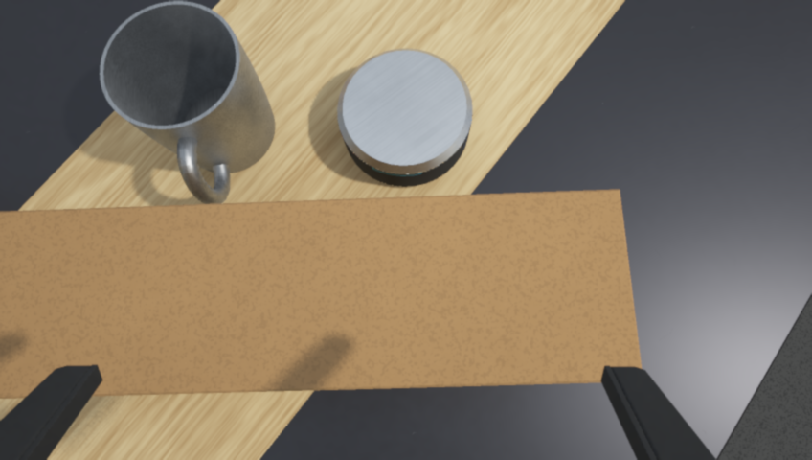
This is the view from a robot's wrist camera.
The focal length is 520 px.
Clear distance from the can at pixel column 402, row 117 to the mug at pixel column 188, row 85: 45 mm
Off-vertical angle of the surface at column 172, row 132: 2°
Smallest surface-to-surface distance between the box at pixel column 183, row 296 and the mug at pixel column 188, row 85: 29 mm
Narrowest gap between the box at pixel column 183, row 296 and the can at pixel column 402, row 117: 48 mm
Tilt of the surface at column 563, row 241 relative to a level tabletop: 0°
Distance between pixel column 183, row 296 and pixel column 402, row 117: 179 mm
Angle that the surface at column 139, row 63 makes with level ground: 88°
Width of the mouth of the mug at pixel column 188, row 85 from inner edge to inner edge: 71 mm
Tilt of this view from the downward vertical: 13°
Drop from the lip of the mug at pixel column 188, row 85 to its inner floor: 83 mm
